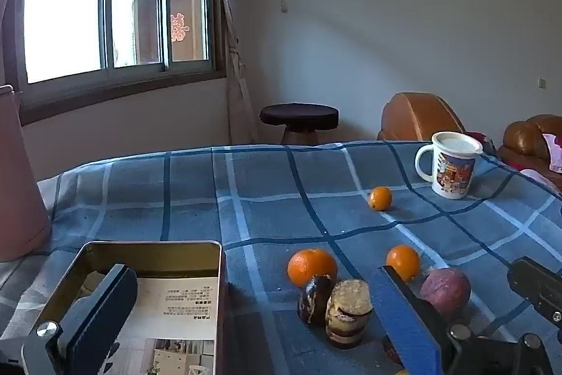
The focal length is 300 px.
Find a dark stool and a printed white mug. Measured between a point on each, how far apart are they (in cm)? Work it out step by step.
Dark stool: pixel (300, 120), depth ≈ 212.8 cm
Printed white mug: pixel (455, 150), depth ≈ 41.7 cm
Gap across the image ≈ 41.1 cm
Depth gap = 212.8 − 41.7 = 171.1 cm
Straight-line distance = √(gap across the image² + depth gap²) = √(41.1² + 171.1²) = 176.0 cm
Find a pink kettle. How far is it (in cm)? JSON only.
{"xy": [4, 215], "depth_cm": 29.2}
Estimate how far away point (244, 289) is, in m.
0.277
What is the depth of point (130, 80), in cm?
148.4
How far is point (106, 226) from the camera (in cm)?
37.9
